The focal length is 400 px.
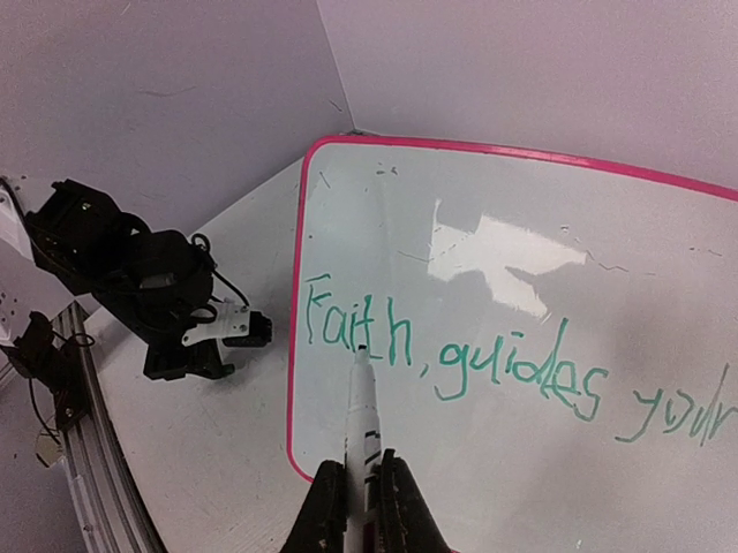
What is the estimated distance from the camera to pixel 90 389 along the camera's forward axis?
50.6cm

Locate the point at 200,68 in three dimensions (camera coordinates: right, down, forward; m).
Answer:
(-0.301, -0.394, 0.635)

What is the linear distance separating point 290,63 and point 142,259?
627 millimetres

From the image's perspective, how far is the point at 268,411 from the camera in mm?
429

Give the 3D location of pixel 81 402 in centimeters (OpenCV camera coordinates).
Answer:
(-42.3, 18.8, 48.2)

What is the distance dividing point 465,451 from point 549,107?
498 mm

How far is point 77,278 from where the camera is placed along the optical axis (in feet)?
0.928

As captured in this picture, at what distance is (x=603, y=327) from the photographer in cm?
18.7

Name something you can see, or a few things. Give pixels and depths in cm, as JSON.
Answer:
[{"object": "marker", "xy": [361, 403], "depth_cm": 11.1}]

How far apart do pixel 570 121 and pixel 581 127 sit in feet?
0.064

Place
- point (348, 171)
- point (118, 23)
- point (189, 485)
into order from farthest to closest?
1. point (118, 23)
2. point (189, 485)
3. point (348, 171)

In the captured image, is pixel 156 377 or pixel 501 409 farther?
pixel 156 377

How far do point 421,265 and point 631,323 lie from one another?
12.9 cm

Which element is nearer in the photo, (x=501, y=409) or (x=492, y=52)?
(x=501, y=409)

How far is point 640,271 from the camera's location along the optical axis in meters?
0.172

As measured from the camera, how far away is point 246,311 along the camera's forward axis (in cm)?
40.8

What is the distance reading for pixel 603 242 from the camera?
18.1 centimetres

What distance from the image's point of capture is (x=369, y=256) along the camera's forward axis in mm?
262
